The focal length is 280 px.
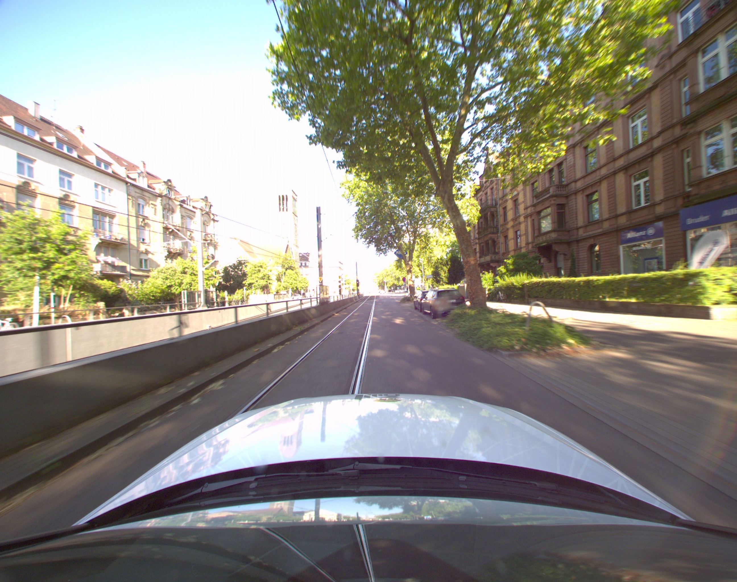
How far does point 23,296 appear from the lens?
20.0m

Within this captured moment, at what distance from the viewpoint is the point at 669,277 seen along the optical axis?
30.7 feet

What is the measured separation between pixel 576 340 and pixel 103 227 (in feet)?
156

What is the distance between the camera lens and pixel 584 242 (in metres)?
21.2

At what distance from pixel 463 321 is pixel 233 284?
233 feet

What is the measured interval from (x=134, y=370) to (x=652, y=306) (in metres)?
15.0

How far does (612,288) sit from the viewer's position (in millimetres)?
11897

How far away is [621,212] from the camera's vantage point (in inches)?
705

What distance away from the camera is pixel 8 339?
27.8ft

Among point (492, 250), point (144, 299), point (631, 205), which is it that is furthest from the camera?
point (492, 250)

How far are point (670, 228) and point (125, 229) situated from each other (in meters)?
50.2

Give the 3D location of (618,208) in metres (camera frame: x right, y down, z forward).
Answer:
(16.21, -5.30, 18.29)

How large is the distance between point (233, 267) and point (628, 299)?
74353 millimetres

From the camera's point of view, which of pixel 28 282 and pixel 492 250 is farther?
pixel 492 250

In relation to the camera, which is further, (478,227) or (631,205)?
(478,227)

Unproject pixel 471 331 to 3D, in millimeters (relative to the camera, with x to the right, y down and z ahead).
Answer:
(2814, 1215, 7980)

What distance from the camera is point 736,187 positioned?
11.0 metres

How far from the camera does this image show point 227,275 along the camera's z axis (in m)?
67.9

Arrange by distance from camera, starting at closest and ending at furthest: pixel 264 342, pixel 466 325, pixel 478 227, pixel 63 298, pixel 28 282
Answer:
pixel 264 342 < pixel 466 325 < pixel 28 282 < pixel 63 298 < pixel 478 227

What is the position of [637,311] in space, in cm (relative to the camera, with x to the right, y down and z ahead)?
(1029, 84, 1075)

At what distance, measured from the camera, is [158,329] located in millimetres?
14246

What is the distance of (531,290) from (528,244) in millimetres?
13364

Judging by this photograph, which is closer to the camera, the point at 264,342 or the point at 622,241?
the point at 264,342
